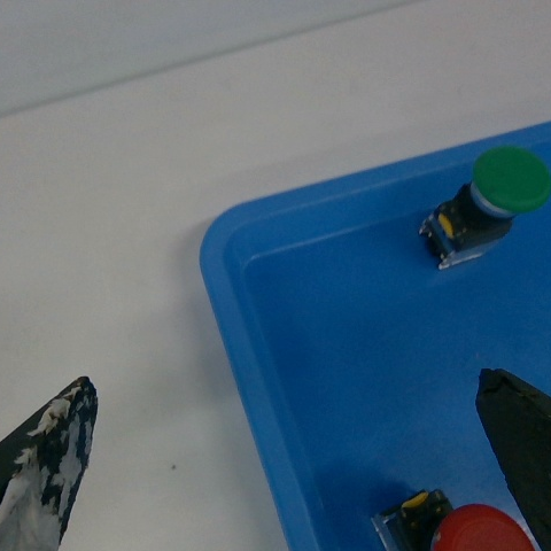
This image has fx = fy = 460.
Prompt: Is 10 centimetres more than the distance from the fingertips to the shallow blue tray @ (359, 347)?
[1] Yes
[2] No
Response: 2

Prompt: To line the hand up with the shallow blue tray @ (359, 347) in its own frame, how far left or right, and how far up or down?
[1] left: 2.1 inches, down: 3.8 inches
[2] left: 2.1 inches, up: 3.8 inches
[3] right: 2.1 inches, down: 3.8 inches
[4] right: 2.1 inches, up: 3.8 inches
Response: 3

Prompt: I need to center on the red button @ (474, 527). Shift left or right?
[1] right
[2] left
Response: 1

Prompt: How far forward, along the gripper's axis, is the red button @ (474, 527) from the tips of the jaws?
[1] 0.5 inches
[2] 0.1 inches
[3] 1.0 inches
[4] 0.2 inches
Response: 3

